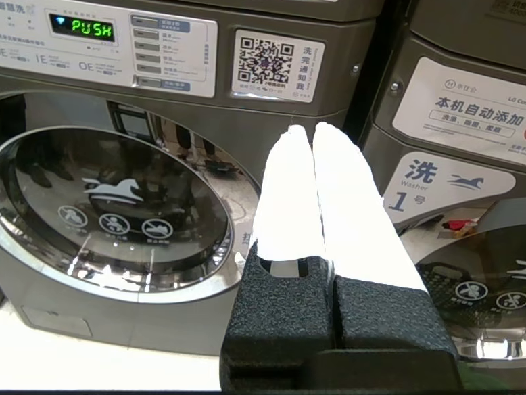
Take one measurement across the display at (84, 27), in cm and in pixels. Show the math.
Real span ~ 6.9 cm
Endpoints: (50, 22), (113, 33)
Span in the image = sqrt((113 - 50)**2 + (33 - 22)**2) = 64 px
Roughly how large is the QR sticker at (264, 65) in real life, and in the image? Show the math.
Real span ~ 9.7 cm
Endpoints: (234, 62), (317, 71)
Span in the image = sqrt((317 - 234)**2 + (71 - 62)**2) = 83 px
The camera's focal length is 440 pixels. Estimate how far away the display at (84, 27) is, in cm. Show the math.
Distance from the camera = focal length * real span / span in the image = 440 * 6.9 / 64 = 47.4 cm
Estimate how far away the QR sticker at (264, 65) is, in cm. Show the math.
Distance from the camera = focal length * real span / span in the image = 440 * 9.7 / 83 = 51.4 cm
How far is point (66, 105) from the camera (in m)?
0.581
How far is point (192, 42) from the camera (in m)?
0.489
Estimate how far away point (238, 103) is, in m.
0.554
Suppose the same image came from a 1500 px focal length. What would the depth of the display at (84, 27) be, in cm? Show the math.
Distance from the camera = focal length * real span / span in the image = 1500 * 6.9 / 64 = 161.7 cm
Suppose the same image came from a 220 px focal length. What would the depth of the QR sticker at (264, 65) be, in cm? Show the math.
Distance from the camera = focal length * real span / span in the image = 220 * 9.7 / 83 = 25.7 cm
